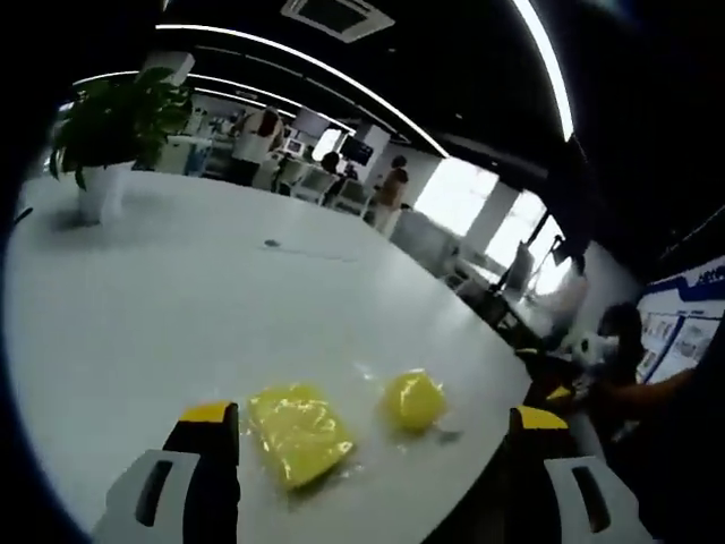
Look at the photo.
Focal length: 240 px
**From the camera's point of view, which is nearer: the square yellow block at pixel [297, 432] or the round yellow block at pixel [412, 399]?**
The square yellow block

**Depth estimate for the spot at [448, 414], please.**
32.9 cm

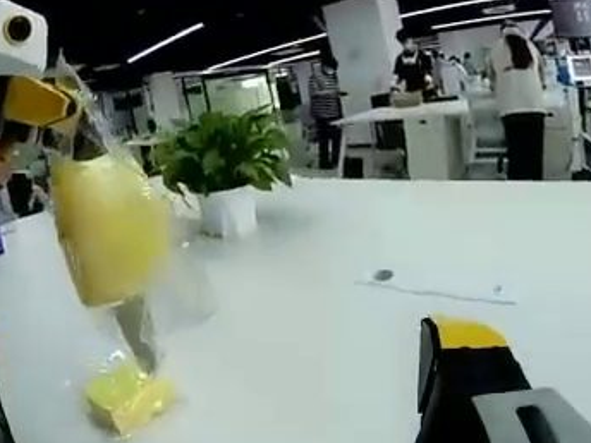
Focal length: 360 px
**From the camera's point of view, which is nearer: the yellow bag at pixel [109, 222] or the spot at [9, 239]?**
The yellow bag at pixel [109, 222]

**Depth estimate for the spot at [14, 69], please.**
19.5 cm

